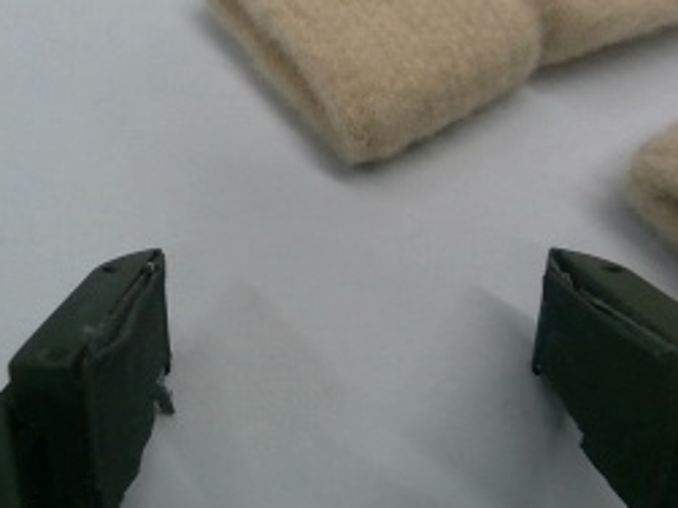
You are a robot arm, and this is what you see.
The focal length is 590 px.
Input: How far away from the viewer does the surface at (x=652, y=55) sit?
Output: 15.2 centimeters
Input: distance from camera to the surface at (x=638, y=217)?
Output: 12.6 centimeters
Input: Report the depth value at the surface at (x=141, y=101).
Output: 13.7 centimeters
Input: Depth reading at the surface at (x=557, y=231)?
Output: 12.4 centimeters
